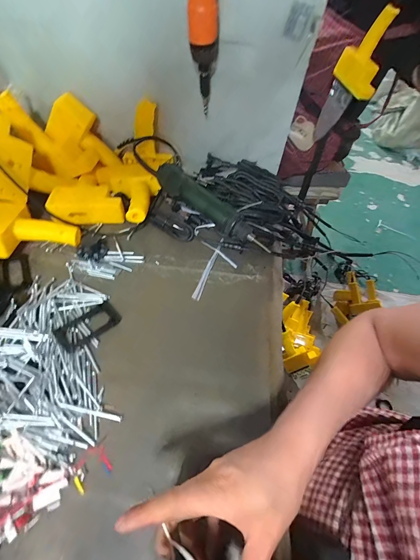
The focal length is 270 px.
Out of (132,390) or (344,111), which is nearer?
(132,390)

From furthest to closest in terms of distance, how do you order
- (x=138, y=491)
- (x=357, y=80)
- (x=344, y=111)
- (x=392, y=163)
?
1. (x=392, y=163)
2. (x=344, y=111)
3. (x=357, y=80)
4. (x=138, y=491)

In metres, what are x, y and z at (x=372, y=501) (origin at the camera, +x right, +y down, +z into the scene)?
(0.151, 0.205, 0.251)

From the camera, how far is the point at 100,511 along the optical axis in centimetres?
25.4

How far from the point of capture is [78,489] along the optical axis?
0.264 m

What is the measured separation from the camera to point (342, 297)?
1243 mm

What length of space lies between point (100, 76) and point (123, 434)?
58.4 centimetres

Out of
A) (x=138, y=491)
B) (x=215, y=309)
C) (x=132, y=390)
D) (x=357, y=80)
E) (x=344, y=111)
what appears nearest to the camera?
(x=138, y=491)

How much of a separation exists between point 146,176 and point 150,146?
3.14 inches

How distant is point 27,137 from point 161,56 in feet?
0.894

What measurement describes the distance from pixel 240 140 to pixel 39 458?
55.3cm

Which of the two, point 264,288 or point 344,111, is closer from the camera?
point 264,288

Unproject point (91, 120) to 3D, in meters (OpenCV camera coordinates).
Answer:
(-0.222, -0.299, 0.493)

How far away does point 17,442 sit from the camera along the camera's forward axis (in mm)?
281

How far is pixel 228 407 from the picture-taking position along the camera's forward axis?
0.315 meters

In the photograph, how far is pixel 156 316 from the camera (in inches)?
14.93

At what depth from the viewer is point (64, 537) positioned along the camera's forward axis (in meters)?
0.244

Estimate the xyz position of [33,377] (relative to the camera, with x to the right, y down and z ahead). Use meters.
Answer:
(-0.207, 0.114, 0.313)

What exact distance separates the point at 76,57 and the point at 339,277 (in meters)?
1.339

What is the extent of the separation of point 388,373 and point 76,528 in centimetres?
35.0

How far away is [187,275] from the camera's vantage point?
423mm

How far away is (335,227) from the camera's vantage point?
158.5 centimetres

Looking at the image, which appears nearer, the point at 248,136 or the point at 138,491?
the point at 138,491
